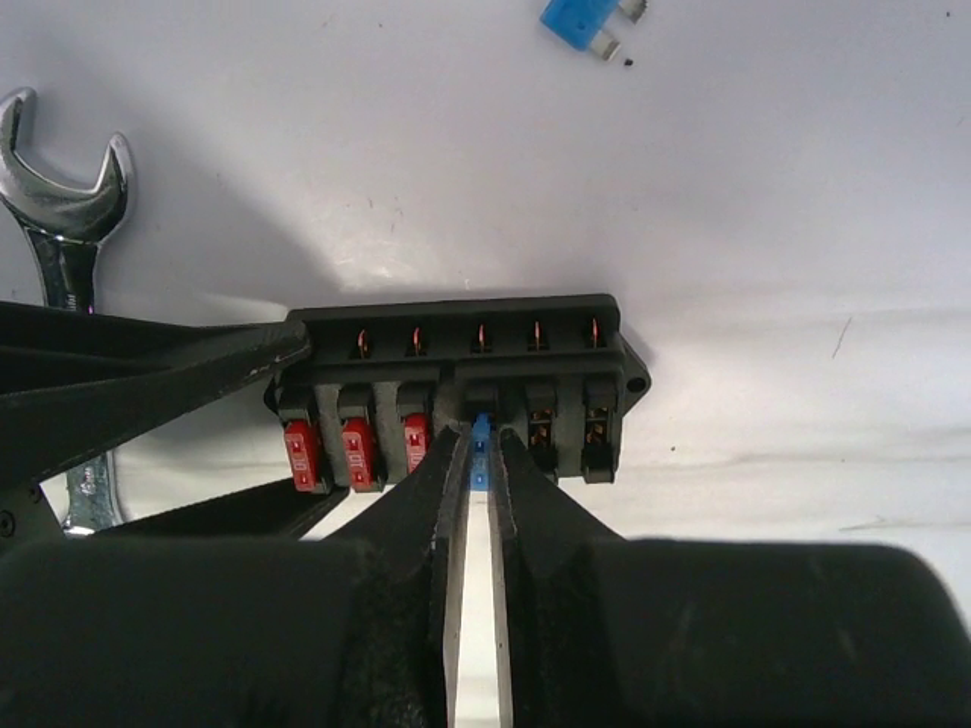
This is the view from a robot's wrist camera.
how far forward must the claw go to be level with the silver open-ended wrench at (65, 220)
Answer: That'd be 4.4 centimetres.
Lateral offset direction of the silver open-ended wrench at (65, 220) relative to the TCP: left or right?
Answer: From what I can see, left.
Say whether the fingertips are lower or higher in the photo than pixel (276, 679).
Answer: The fingertips are higher in the photo.
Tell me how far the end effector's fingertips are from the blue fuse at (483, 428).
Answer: 0.5 centimetres.
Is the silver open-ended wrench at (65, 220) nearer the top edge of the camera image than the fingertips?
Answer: Yes.
